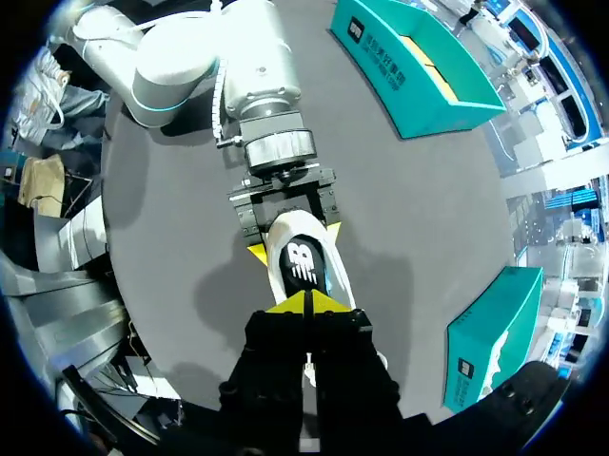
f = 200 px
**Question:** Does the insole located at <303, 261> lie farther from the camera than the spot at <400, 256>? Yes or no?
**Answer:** no

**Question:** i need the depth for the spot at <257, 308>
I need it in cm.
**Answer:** approx. 28.0 cm

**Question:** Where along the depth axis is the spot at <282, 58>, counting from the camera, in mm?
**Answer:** approx. 180 mm

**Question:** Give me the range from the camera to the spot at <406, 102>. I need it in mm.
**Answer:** approx. 281 mm

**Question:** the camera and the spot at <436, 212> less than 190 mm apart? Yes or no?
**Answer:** no

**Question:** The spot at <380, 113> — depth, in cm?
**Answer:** approx. 33.9 cm

